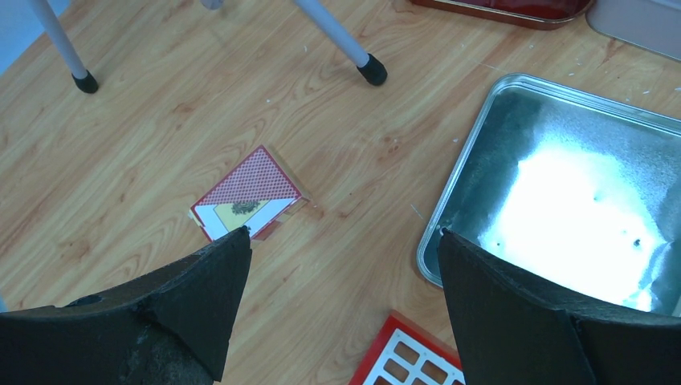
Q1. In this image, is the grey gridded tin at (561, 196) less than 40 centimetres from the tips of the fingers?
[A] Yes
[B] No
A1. A

